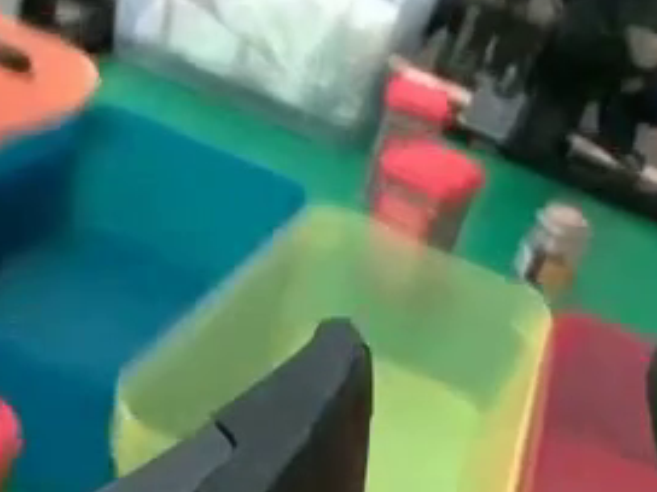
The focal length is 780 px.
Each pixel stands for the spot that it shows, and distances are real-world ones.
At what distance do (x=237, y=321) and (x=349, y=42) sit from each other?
0.389 metres

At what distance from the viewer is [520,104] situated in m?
0.747

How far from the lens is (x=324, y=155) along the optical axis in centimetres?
71.8

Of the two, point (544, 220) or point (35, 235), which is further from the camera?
point (544, 220)

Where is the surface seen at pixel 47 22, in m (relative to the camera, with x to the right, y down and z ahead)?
(-0.269, -0.218, 0.795)

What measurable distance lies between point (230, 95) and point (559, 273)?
35.2 centimetres

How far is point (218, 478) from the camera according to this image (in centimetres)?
6.5

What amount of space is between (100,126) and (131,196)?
0.140 feet

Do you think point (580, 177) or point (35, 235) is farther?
point (580, 177)

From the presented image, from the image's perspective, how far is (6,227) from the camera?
0.413 m

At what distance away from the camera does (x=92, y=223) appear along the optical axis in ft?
1.559

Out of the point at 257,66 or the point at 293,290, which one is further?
the point at 257,66

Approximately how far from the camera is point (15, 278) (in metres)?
0.416

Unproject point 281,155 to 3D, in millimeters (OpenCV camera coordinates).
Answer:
(-38, -79, 693)

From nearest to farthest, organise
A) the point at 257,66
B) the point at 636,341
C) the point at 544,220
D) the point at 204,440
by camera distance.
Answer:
the point at 204,440, the point at 636,341, the point at 544,220, the point at 257,66

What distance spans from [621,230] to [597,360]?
0.379 m

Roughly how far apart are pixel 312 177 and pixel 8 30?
26.8cm

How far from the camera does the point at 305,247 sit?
442mm

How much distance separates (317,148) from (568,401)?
1.247ft

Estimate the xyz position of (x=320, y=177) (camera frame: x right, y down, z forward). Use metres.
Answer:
(-0.005, -0.060, 0.682)

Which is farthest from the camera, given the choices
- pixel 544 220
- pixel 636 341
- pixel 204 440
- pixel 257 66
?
pixel 257 66

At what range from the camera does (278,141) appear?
71.9 cm

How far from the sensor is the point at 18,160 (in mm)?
404
